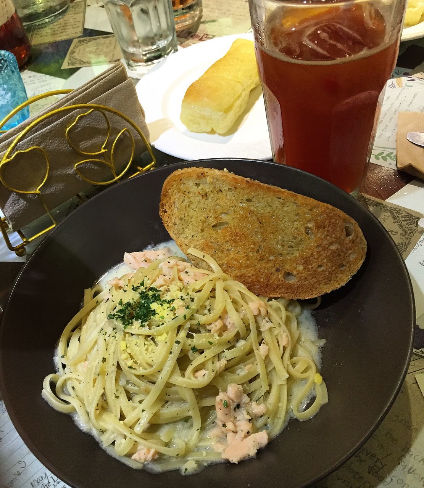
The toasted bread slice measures 58 mm across.
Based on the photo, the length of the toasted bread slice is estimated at 120 mm.
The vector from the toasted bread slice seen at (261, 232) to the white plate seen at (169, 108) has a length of 184 mm.
